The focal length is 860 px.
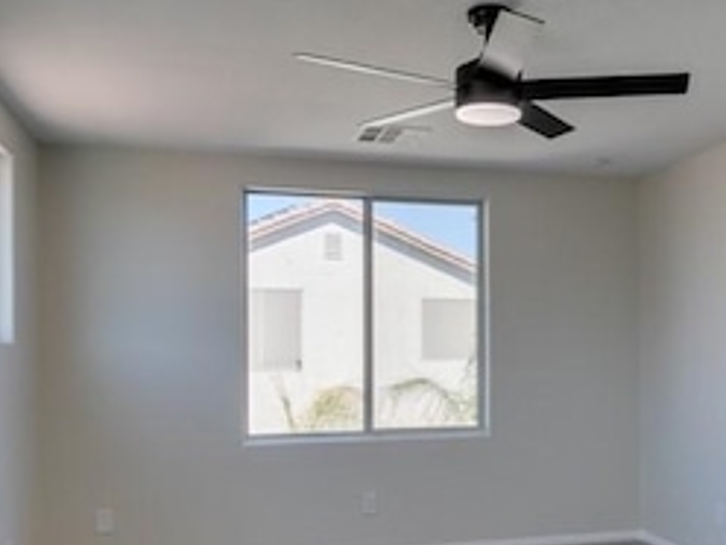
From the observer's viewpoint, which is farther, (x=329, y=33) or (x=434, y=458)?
(x=434, y=458)

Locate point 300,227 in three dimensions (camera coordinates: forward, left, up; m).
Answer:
(5.28, 0.35, 0.26)

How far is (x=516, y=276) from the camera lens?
5.42m

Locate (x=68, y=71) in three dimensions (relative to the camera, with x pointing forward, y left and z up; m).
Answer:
(3.67, 1.14, 0.78)

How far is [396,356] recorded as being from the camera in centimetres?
533

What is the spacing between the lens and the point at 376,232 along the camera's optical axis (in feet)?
17.5

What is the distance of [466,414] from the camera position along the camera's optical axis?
540cm

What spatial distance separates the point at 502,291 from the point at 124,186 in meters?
2.30

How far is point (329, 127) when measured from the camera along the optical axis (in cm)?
441

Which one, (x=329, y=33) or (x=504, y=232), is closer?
(x=329, y=33)

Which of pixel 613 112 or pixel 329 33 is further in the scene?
pixel 613 112

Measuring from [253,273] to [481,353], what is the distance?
1.50m

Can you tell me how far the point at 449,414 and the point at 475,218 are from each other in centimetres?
126

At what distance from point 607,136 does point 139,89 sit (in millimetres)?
2289

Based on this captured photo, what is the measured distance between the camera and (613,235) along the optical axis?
555cm

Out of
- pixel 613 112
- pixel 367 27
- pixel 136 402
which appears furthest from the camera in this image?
pixel 136 402

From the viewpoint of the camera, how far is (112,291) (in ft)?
16.3

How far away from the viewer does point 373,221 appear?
5342 mm

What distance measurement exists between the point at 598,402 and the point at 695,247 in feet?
4.04

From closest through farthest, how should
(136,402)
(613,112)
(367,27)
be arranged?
(367,27) < (613,112) < (136,402)

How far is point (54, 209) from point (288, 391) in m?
1.62

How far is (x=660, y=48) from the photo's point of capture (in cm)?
316

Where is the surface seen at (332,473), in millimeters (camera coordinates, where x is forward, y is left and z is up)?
(5094, 160, -1205)
